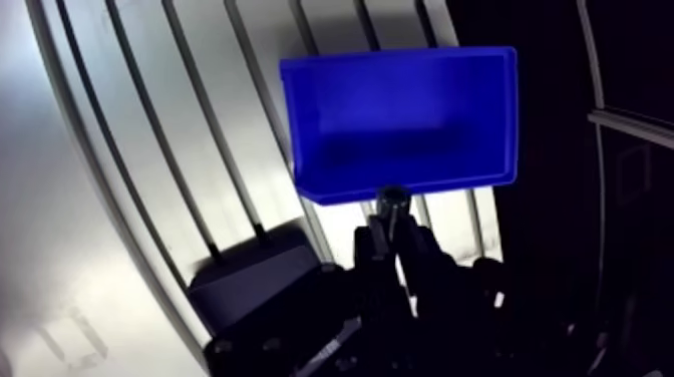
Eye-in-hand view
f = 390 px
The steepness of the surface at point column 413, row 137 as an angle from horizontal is 3 degrees.
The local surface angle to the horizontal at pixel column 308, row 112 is 61 degrees.
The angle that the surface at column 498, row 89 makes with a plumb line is 2 degrees.
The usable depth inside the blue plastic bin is 73 mm.
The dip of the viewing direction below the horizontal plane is 71 degrees.
